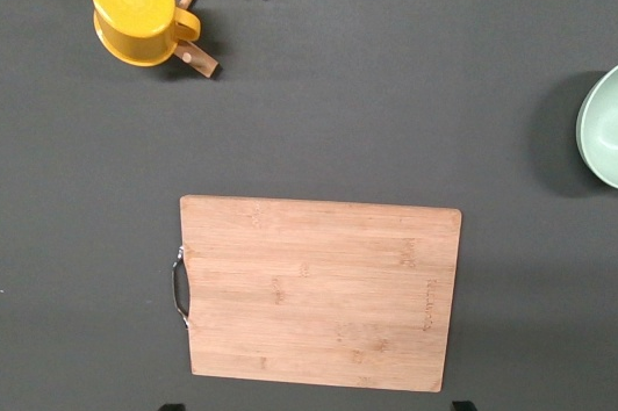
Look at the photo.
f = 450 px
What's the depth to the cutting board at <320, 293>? 55.7 centimeters
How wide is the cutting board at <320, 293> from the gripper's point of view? 32.9 centimeters
